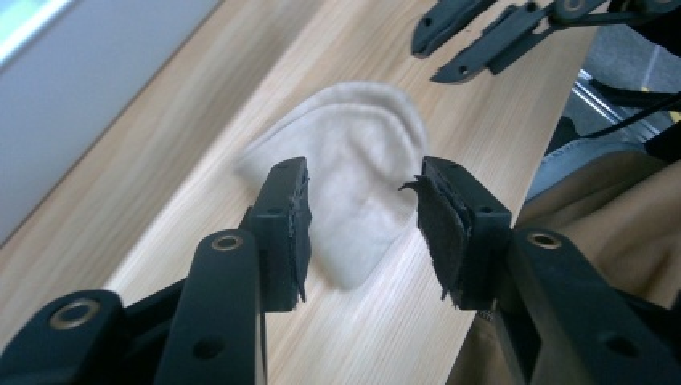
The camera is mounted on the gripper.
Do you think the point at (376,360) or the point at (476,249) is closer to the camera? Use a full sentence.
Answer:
In this photo, of the point at (376,360) and the point at (476,249), the one closer to the camera is the point at (476,249).
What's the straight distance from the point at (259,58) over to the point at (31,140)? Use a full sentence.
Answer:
The vector from the point at (259,58) to the point at (31,140) has a length of 11.4 cm.
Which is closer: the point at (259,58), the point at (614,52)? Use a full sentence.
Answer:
Between the point at (259,58) and the point at (614,52), the lens is nearest to the point at (259,58).
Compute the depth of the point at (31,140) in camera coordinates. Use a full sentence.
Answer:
The estimated depth of the point at (31,140) from the camera is 12.6 cm.
